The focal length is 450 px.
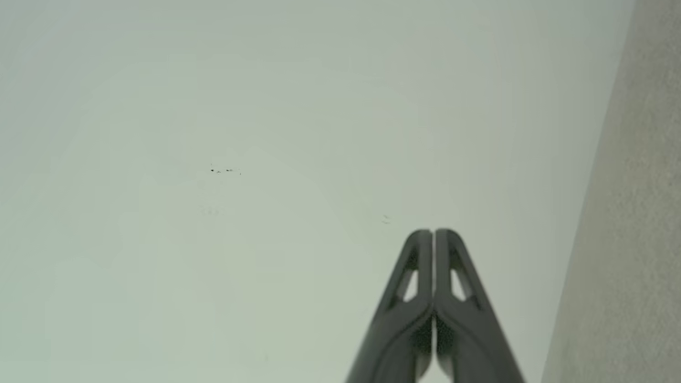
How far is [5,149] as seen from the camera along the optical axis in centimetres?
78.9

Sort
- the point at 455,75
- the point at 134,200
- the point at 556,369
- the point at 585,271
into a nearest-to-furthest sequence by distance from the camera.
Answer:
the point at 585,271
the point at 556,369
the point at 455,75
the point at 134,200

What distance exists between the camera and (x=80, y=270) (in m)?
0.908

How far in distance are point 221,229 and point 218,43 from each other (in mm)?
310

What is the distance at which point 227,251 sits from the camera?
2.696 ft

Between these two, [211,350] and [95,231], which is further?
[211,350]

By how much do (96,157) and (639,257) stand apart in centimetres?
76.6

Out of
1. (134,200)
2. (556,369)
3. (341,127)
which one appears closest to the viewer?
(556,369)

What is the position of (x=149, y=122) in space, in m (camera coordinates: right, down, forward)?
(-0.273, -0.100, 0.713)

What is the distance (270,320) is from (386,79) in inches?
21.17

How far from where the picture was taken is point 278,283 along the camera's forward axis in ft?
2.764

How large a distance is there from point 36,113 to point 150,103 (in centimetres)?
18.2

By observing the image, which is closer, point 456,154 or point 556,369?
point 556,369

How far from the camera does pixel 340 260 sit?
0.786 metres

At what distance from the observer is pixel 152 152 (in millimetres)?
740

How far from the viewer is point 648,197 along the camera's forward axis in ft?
0.802

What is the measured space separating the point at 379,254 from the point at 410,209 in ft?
0.356

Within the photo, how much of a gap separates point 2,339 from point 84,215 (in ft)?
1.545

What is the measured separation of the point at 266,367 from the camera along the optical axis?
38.71 inches

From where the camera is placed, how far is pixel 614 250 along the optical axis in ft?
0.965

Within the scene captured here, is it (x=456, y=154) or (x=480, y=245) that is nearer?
(x=456, y=154)

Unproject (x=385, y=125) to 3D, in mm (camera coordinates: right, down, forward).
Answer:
(64, -93, 633)

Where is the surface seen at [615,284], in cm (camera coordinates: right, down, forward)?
(19.8, 6.7, 28.9)
